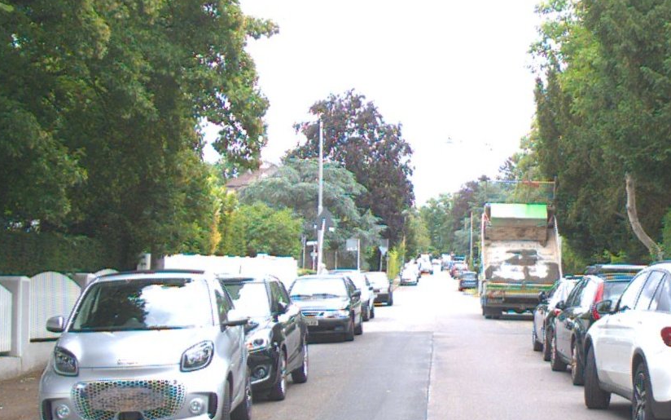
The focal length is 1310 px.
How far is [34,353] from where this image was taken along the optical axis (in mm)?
18893

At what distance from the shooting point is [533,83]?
4359 cm

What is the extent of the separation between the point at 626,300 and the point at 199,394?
497cm

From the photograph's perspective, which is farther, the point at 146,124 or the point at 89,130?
the point at 89,130

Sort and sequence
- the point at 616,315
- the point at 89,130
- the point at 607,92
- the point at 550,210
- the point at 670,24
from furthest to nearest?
the point at 550,210 → the point at 607,92 → the point at 670,24 → the point at 89,130 → the point at 616,315

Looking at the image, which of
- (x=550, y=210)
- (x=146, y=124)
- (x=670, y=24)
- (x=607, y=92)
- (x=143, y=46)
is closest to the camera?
(x=143, y=46)

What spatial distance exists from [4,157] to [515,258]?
931 inches

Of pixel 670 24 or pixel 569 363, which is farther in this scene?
pixel 670 24

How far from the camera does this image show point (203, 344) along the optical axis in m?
11.9

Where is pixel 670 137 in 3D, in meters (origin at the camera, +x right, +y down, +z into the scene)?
(6.59, -1.38, 25.50)

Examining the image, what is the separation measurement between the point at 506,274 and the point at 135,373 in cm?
3077

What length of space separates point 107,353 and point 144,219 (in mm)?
14218

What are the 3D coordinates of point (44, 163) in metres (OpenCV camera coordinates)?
(-3.80, -0.58, 17.85)

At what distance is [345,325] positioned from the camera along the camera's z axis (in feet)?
93.7

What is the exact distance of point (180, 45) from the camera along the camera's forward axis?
768 inches

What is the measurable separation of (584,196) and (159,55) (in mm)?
25966

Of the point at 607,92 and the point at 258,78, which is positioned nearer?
the point at 258,78

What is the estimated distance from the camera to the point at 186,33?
63.8ft

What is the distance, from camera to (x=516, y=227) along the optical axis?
43.1 meters

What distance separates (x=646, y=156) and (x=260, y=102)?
391 inches

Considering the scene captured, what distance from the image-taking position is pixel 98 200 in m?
24.6

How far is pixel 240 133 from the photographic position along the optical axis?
63.8 feet

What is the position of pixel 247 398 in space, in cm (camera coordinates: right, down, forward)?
(-90, 183, 1349)
